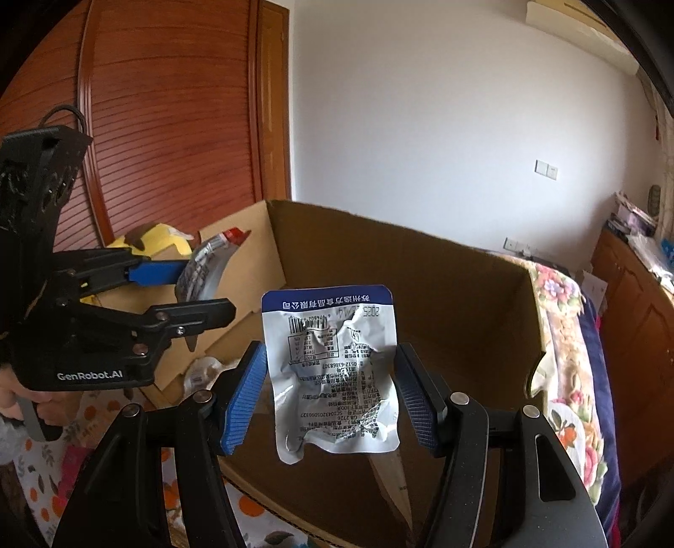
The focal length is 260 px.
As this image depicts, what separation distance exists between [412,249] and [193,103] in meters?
0.89

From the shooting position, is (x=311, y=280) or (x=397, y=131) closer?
(x=311, y=280)

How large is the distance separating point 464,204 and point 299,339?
1835 mm

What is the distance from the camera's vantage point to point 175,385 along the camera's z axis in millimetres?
218

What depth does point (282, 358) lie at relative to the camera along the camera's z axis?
0.11m

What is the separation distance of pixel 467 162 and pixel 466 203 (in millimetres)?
298

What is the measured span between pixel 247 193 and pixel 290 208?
854mm

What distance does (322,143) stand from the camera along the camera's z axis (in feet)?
6.10

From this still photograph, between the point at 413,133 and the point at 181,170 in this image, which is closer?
the point at 181,170

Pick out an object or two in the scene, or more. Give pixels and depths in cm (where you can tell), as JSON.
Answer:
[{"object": "wooden slatted door", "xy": [168, 126], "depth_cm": 60.4}, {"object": "box", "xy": [421, 269], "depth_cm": 24.3}, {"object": "floral bedspread", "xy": [565, 337]}, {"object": "blue top band", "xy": [328, 299]}]

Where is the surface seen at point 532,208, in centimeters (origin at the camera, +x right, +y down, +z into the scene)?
(137.9, -48.2, 131.8)

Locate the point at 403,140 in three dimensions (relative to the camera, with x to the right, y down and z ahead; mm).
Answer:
(512, -962, 1564)

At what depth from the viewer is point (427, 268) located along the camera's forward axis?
0.24m

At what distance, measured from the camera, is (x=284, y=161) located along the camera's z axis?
1941 mm

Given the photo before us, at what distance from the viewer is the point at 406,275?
0.836 ft

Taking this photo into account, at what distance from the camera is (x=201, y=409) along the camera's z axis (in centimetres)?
6.7

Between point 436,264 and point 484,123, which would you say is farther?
point 484,123

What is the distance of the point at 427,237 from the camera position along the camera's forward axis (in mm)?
225
